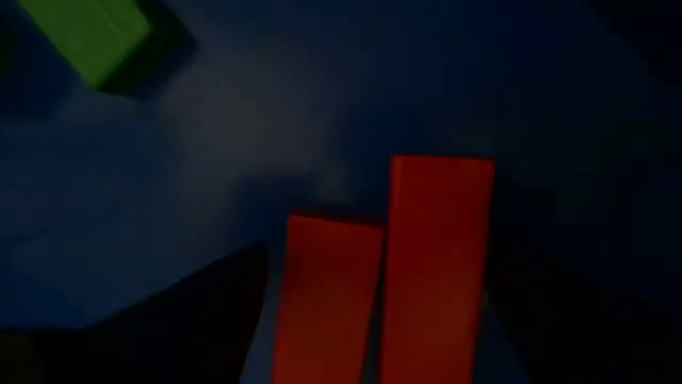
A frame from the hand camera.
<question>distance camera the spot at pixel <535, 110>
Report lengths in inches. Roughly is fine. Reply in plain English.</question>
<answer>From the look of it, the spot at pixel <535, 110> is 4 inches from the camera.</answer>
<question>Which is at less depth: the spot at pixel <352, 46> or the spot at pixel <32, 274>? Reply in plain English.</question>
<answer>From the camera's viewpoint, the closer of the spot at pixel <352, 46> and the spot at pixel <32, 274> is the spot at pixel <352, 46>.</answer>
<question>What's the range from the camera to the spot at pixel <185, 212>, in inches? Roughly is fine. Reply in plain English.</question>
<answer>Along the camera's viewing axis, the spot at pixel <185, 212> is 5 inches out.</answer>
<question>I'd like the distance from the camera to the spot at pixel <265, 210>. Report lengths in inches. Roughly is fine. Reply in plain English.</question>
<answer>In this image, the depth of the spot at pixel <265, 210> is roughly 5 inches.</answer>
<question>What's the camera's distance to the spot at pixel <39, 62>, in inches? Roughly is fine. Reply in plain English.</question>
<answer>The z-distance from the camera to the spot at pixel <39, 62> is 5 inches.</answer>
<question>Please give distance of the spot at pixel <39, 62> from the spot at pixel <185, 212>. Report lengths in inches. Roughly is fine. Reply in plain English.</question>
<answer>Between the spot at pixel <39, 62> and the spot at pixel <185, 212>, the distance is 3 inches.</answer>
